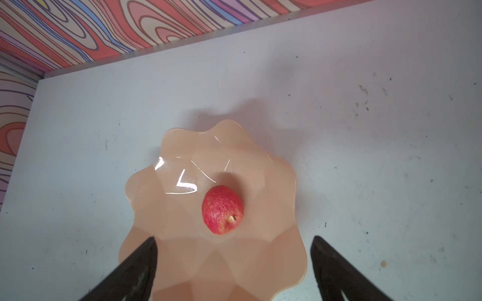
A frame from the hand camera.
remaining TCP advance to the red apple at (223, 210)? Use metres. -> 0.110 metres along the approach axis.
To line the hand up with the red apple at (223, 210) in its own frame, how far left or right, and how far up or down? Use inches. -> The in-plane displacement from the gripper axis to the red apple at (223, 210) amounts to 0.4 inches to the left and 3.4 inches down.
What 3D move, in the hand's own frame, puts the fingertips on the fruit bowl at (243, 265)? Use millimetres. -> Move 17 millimetres to the right, 150 millimetres down and 79 millimetres forward.
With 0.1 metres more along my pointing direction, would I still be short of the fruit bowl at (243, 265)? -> No
